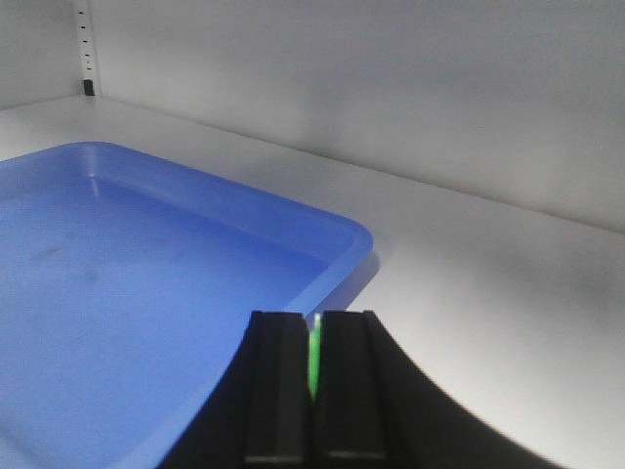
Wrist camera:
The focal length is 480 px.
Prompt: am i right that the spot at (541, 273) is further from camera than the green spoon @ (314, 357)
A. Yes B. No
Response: A. Yes

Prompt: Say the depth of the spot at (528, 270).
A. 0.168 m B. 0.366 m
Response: B. 0.366 m

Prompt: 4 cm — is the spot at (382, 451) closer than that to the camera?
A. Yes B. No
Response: B. No

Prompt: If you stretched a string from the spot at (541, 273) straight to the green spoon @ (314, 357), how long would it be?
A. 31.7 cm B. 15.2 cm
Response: A. 31.7 cm

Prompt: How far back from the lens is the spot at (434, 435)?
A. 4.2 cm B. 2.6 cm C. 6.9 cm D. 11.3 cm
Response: C. 6.9 cm

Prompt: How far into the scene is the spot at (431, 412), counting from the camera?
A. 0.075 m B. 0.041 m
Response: A. 0.075 m

